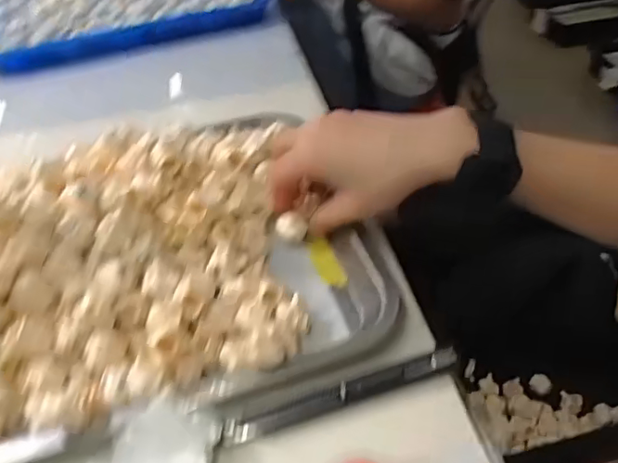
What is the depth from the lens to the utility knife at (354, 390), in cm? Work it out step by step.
Edges: (222, 432), (452, 352)
Physical span parallel to the image plane ≈ 13.4 cm
Span in the image = sqrt((452 - 222)^2 + (432 - 352)^2) = 244 px
Focal length ≈ 570 px
Depth = focal length * physical span / span in the image = 570 * 13.4 / 244 = 31.3 cm
